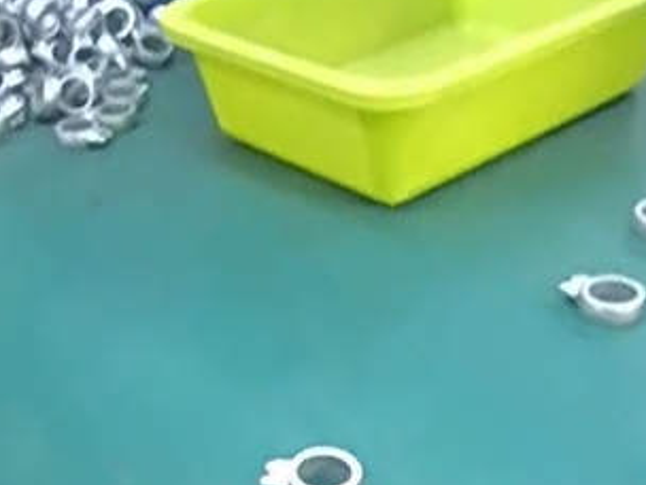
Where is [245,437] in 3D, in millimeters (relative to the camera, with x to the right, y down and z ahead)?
(-29, 73, 451)

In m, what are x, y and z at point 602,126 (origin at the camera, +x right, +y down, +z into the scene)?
(0.152, -0.064, 0.687)

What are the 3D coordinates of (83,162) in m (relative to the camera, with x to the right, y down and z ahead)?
(-0.135, -0.045, 0.665)

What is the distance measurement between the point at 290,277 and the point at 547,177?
158 mm

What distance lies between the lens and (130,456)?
17.02 inches

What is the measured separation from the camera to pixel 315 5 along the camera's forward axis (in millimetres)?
740

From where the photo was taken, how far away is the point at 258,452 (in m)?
0.448

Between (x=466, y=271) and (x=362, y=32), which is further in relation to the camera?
(x=362, y=32)

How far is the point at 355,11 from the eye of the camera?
2.501 feet

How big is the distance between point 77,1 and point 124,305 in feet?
1.147

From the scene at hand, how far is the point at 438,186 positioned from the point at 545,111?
2.73 inches

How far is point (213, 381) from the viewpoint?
47.8 centimetres

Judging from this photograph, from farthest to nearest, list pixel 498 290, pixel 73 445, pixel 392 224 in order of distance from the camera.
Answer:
1. pixel 392 224
2. pixel 498 290
3. pixel 73 445

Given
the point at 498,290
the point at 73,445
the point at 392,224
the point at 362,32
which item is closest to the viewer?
the point at 73,445

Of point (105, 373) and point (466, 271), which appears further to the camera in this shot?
point (466, 271)

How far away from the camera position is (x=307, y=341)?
51.1 cm

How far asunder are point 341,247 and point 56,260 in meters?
0.137

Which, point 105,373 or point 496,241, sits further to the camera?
point 496,241

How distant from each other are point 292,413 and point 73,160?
0.861 feet

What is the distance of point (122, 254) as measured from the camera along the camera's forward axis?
0.566 metres

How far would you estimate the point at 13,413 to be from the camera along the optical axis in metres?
0.437

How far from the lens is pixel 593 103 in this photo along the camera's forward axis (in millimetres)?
676

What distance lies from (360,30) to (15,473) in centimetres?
43.3
